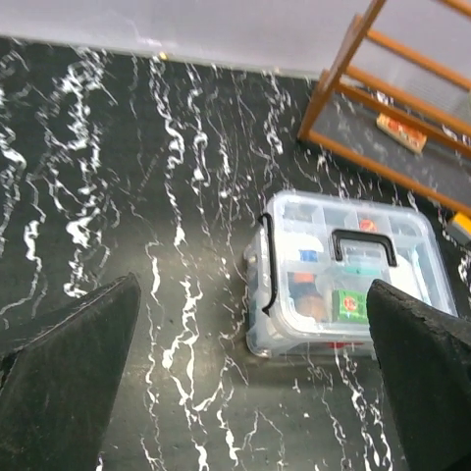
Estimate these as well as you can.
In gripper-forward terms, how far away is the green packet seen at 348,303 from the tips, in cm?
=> ~12.2 centimetres
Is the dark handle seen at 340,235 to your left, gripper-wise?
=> no
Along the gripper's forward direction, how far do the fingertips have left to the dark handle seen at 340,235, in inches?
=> ~7.8 inches
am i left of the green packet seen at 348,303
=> yes
